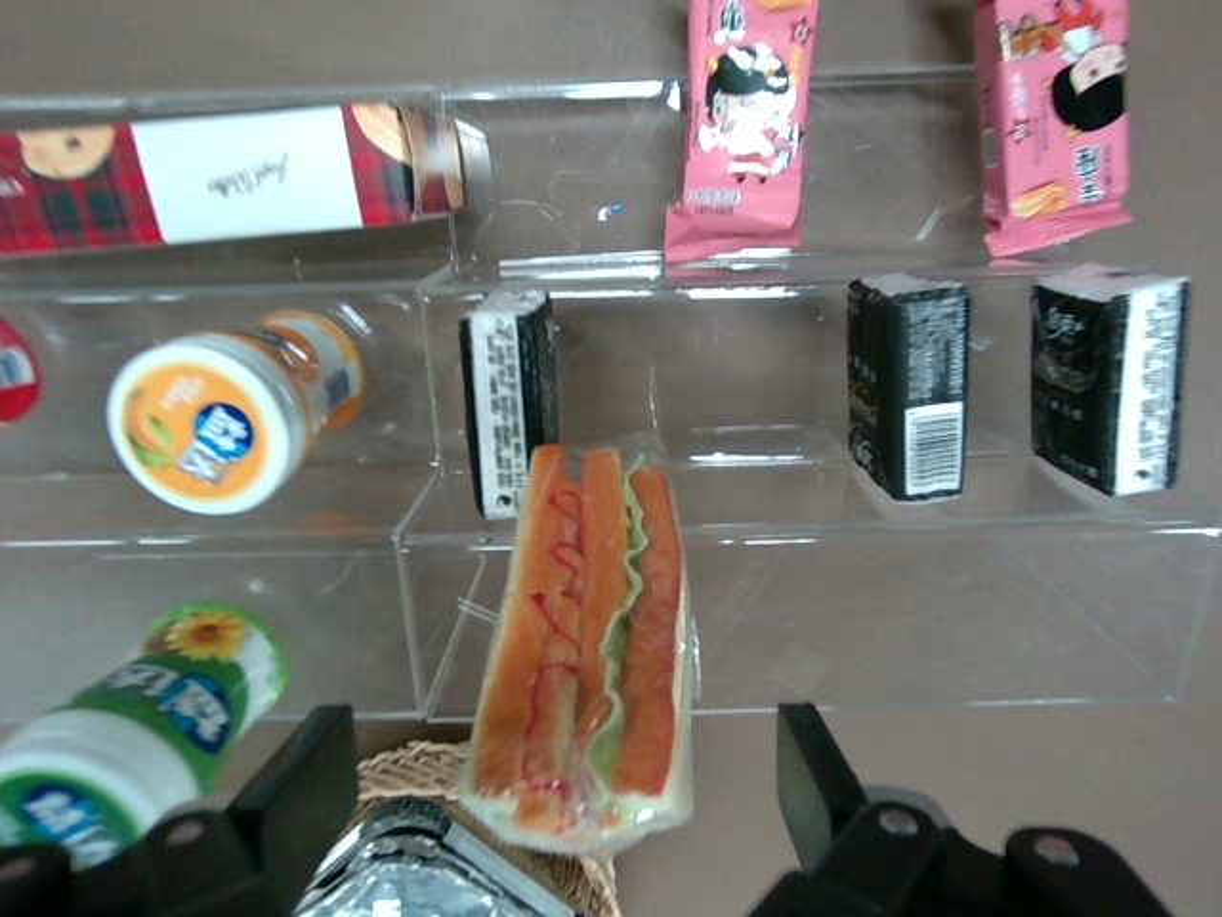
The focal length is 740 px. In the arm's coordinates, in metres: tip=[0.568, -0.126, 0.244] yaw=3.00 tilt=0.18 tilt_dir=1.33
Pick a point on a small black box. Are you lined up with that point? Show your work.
Small black box: pixel (905, 319)
Going straight down, the gripper lands at: (585, 618)
Offset right in the image: about 0.102 m
Offset up in the image: about 0.067 m
Image right, in the arm's axes = (cos(yaw), sin(yaw)) = (cos(3.00), sin(3.00)) = (-0.990, 0.141)
Image up, in the arm's axes = (-sin(yaw), cos(yaw)) = (-0.141, -0.990)
Move = offset right * image right + offset up * image up = 0.102 * (-0.990, 0.141) + 0.067 * (-0.141, -0.990) = (-0.110, -0.052) m
Goal = tip + move = (0.568, -0.126) + (-0.110, -0.052) = (0.458, -0.178) m
Length of the move = sqrt((-0.110)^2 + (-0.052)^2) = 0.122 m
Lined up (within 0.02 m)? 0.122 >= 0.02, so no
